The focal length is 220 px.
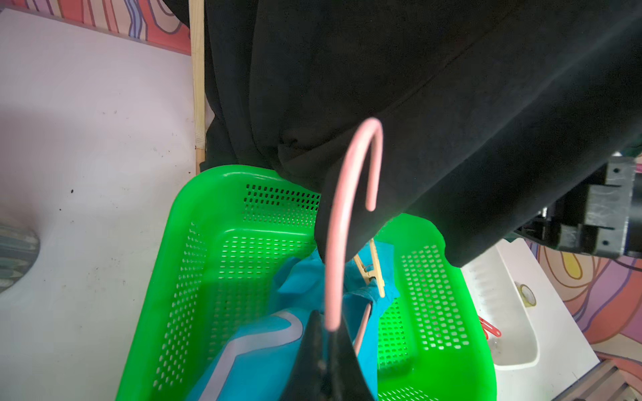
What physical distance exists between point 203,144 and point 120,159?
0.110 meters

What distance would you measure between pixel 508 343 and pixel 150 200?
24.08 inches

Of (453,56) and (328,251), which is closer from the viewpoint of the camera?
(328,251)

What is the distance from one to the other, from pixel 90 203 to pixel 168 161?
3.95 inches

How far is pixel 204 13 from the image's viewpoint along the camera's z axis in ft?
0.671

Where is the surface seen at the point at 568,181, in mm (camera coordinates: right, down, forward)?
(124, -7, 112)

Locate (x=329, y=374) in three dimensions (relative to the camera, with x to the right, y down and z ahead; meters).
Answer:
(0.002, 0.047, 0.064)

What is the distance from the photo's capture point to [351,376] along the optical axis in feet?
0.201

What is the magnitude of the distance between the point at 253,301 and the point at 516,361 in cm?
41.5

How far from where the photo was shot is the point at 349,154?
72 mm

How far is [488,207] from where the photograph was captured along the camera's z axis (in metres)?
0.145

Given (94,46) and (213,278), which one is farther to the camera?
(94,46)

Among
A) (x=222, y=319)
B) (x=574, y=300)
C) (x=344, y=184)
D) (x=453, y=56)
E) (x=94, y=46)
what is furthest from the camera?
(x=574, y=300)

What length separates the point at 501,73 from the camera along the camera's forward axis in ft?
0.302

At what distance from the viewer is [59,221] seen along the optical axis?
0.836ft

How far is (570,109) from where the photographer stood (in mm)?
106

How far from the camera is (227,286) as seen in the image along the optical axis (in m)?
0.281
